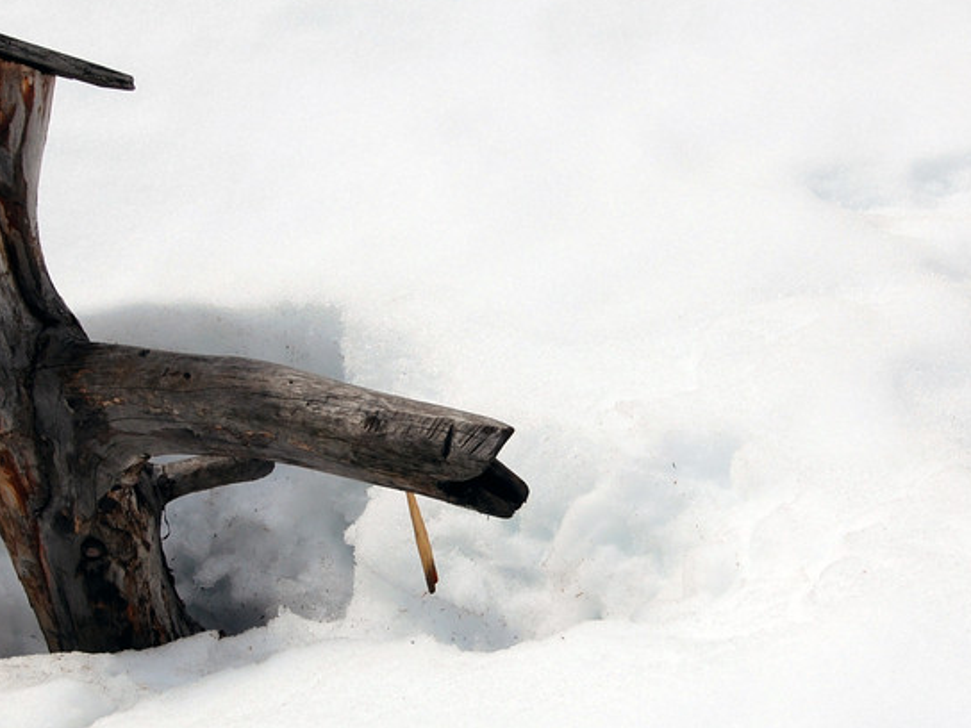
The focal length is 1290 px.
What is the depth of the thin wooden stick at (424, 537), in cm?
282.4
